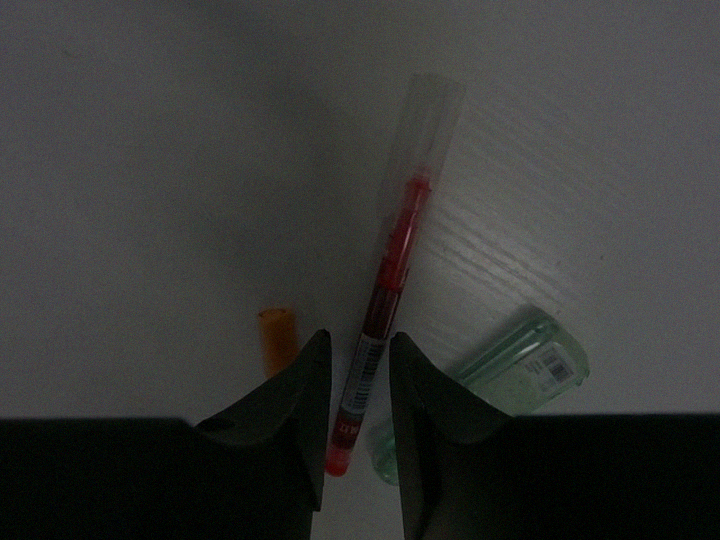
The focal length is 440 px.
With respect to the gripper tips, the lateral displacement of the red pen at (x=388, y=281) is 1.0 centimeters right.
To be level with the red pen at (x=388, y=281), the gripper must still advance 1.3 centimeters.
